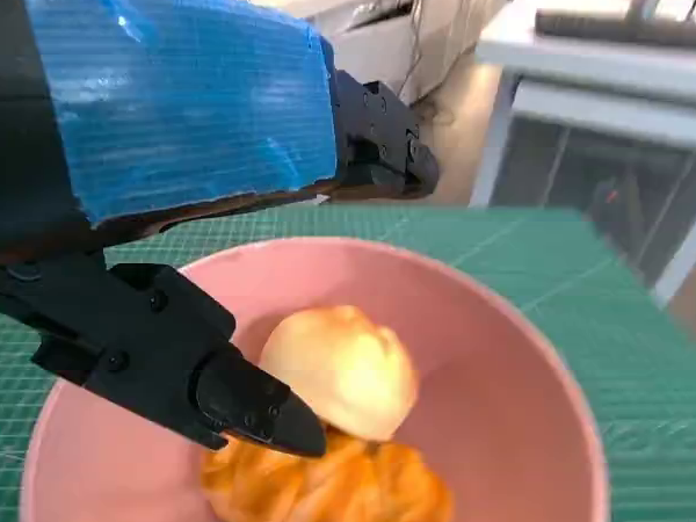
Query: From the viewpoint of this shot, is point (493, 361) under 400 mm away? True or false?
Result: True
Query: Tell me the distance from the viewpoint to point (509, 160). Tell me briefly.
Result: Along the camera's viewing axis, point (509, 160) is 1285 mm out.
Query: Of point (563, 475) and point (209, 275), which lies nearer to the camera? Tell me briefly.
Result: Comparing how far point (563, 475) and point (209, 275) are from the camera, the nearer is point (563, 475).
